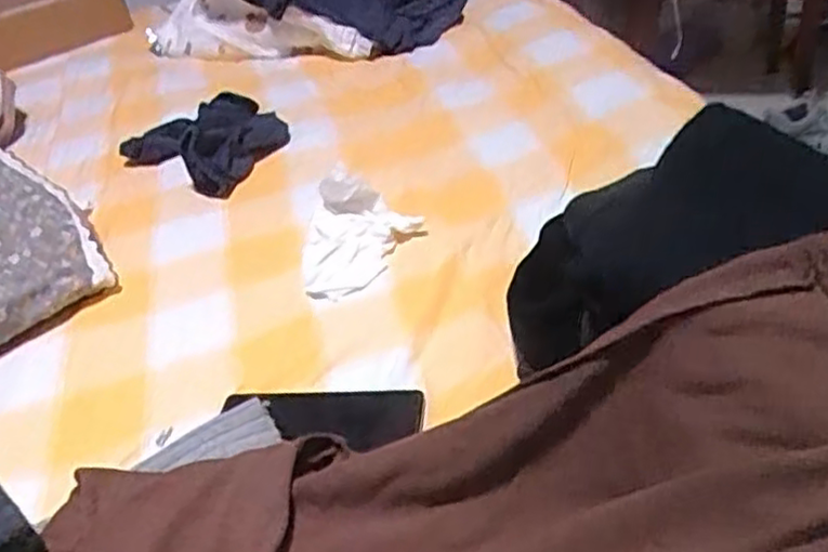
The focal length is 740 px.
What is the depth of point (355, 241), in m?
0.737
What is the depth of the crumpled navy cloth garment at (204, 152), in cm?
97.7
